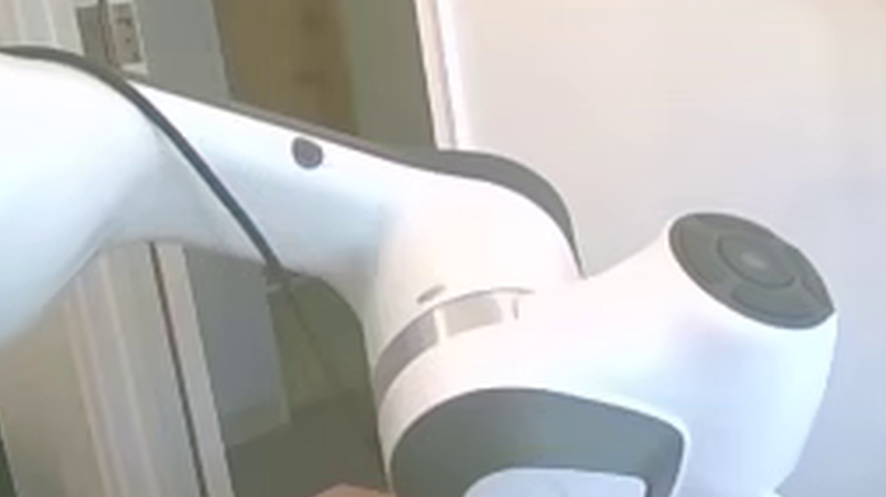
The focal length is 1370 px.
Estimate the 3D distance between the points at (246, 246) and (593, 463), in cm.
17.1
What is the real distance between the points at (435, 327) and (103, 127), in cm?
13.8
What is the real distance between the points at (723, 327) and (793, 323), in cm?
2.7
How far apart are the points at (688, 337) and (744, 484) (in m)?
0.076
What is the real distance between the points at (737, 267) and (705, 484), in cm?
8.9
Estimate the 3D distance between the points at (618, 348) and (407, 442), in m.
0.084
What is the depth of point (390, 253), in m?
0.562
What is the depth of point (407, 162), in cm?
57.8
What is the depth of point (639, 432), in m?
0.502
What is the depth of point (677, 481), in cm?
53.4
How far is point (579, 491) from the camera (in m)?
0.504
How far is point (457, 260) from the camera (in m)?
0.539
